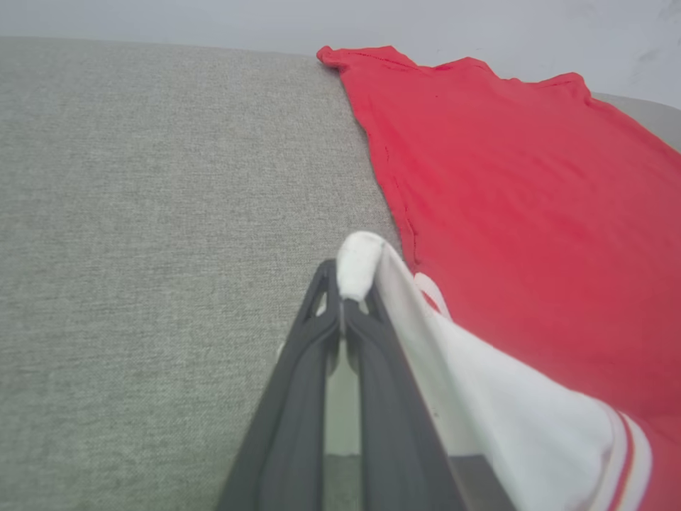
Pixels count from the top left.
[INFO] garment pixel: (577, 213)
